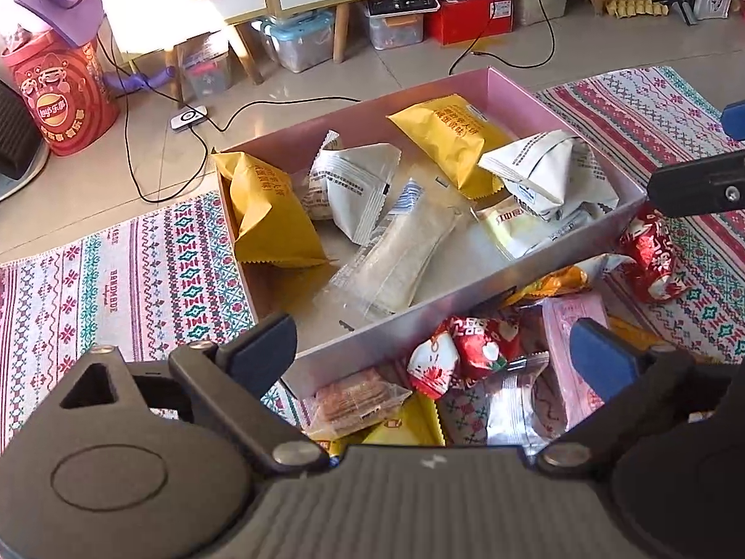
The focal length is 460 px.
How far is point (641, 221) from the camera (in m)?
0.280
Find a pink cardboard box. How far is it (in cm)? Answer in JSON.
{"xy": [480, 281], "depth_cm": 23.6}
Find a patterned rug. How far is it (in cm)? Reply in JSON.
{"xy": [155, 283], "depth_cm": 29.0}
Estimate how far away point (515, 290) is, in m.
0.259
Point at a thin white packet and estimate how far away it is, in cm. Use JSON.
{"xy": [346, 180], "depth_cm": 29.7}
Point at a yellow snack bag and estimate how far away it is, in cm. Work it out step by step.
Pixel: (446, 127)
Edge pixels: (435, 162), (482, 116)
Size in the image = √((482 − 435)² + (162 − 116)²) = 66 px
True size ≈ 4.9 cm
Distance from the camera = focal length × true size / size in the image = 460 × 4.9 / 66 = 34.2 cm
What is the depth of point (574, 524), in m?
0.046
